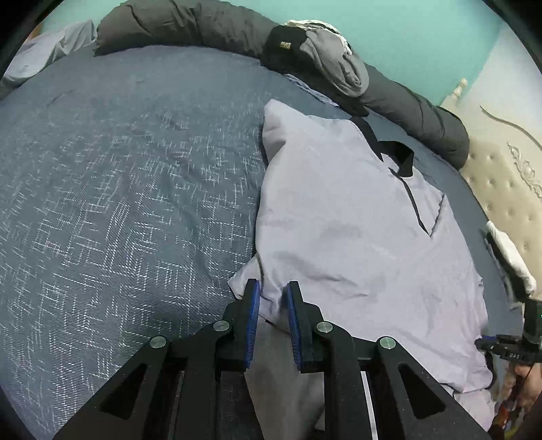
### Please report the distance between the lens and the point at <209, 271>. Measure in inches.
About 4.9 inches from the camera.

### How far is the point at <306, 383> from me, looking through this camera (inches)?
Its depth is about 4.0 inches.

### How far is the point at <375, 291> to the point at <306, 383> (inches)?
Looks like 3.4 inches.

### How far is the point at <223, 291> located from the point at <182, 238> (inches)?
1.7 inches

